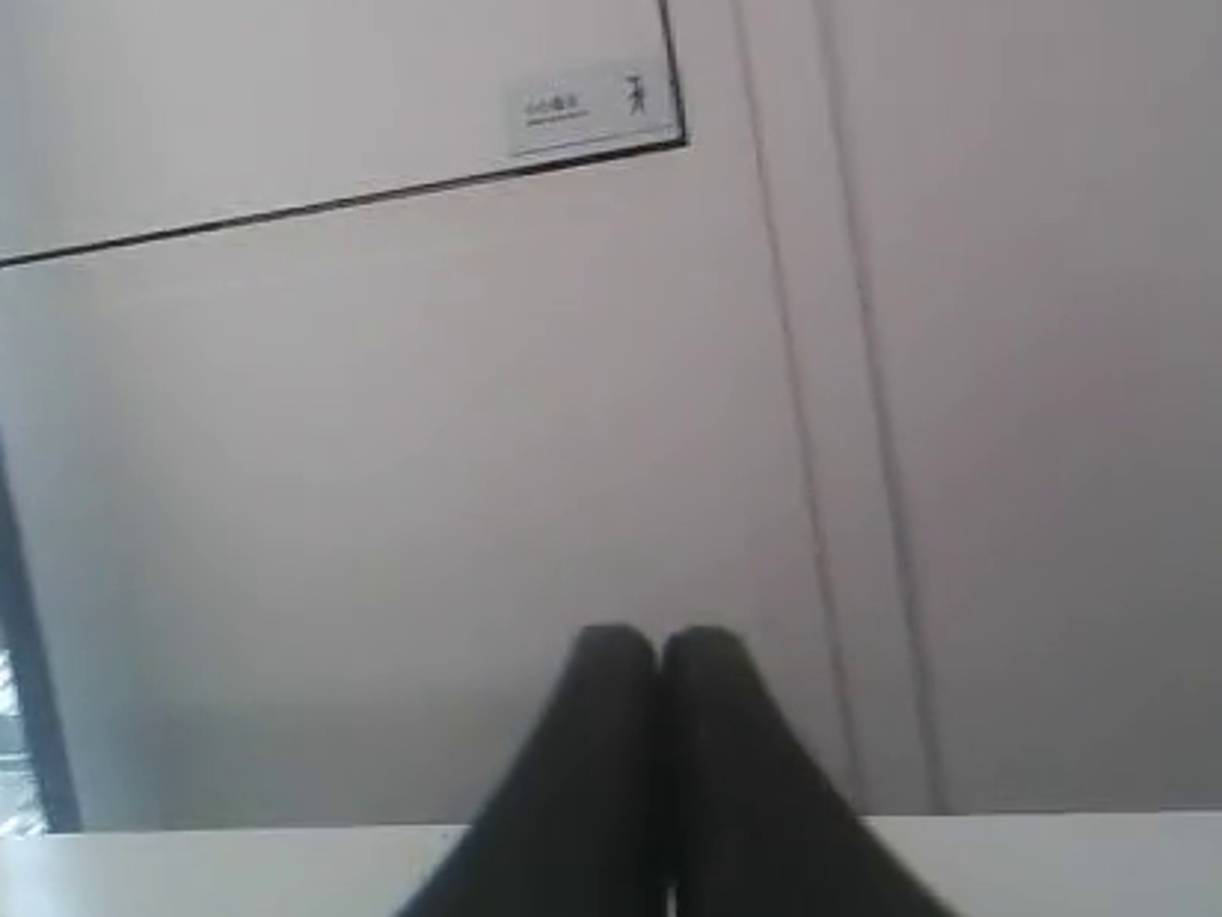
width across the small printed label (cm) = 5.7
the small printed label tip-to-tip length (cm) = 13.2
